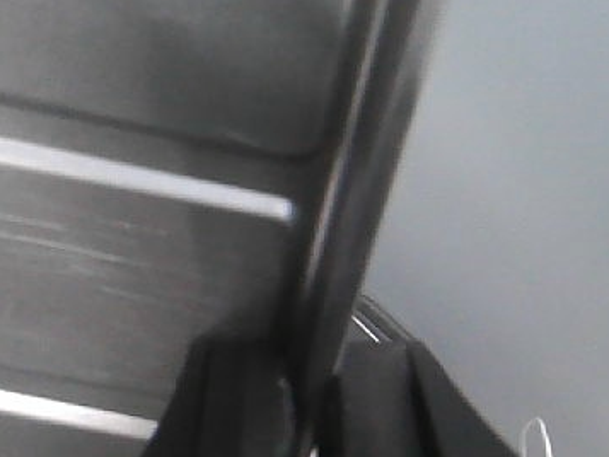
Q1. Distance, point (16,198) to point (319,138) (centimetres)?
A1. 4.0 cm

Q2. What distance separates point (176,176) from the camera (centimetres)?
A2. 10.7 cm

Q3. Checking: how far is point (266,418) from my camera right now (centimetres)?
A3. 9.2 cm

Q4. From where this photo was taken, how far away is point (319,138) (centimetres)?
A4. 10.3 cm

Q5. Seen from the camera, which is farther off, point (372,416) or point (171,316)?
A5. point (171,316)

